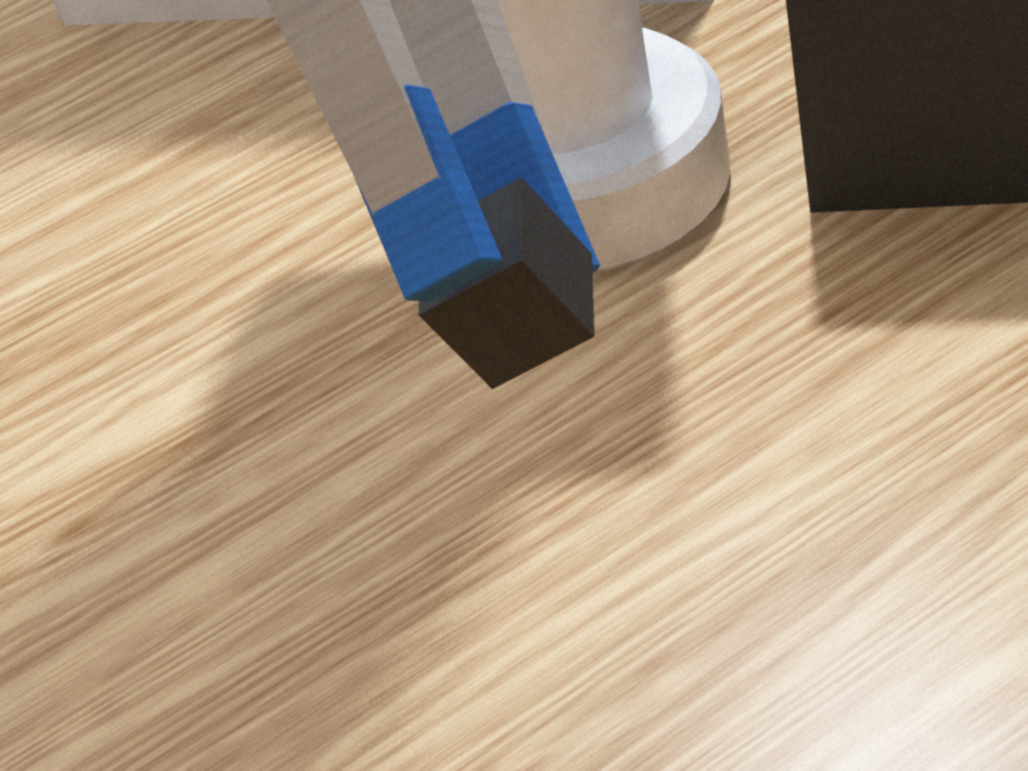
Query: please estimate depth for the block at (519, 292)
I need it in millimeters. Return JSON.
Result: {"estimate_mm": 543}
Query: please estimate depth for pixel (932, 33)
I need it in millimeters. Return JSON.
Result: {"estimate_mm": 923}
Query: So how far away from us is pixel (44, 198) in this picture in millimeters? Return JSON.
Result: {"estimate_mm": 1045}
